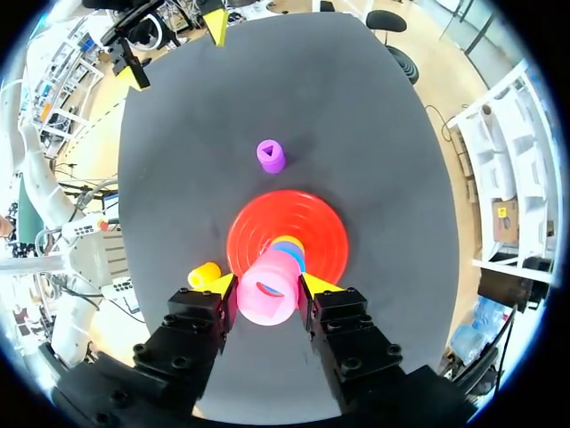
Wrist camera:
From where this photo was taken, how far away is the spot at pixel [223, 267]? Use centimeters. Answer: 27.7 centimeters
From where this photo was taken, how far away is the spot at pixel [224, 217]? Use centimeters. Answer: 28.1 centimeters
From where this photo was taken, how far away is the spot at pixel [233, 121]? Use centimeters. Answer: 28.9 centimeters
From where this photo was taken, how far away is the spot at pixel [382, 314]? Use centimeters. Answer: 24.0 centimeters
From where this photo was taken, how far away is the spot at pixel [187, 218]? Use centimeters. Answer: 28.9 centimeters
